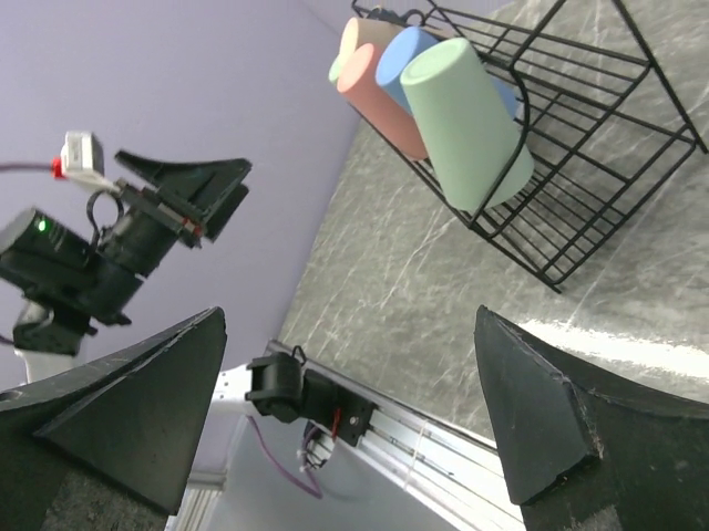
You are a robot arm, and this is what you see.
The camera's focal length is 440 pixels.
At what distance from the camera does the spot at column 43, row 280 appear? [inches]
15.2 in.
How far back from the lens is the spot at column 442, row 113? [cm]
34.4 cm or so.
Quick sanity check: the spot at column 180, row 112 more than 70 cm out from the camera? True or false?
True.
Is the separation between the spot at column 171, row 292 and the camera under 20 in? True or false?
False.
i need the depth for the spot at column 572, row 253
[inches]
About 19.4 in from the camera.
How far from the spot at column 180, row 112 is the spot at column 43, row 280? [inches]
21.2 in
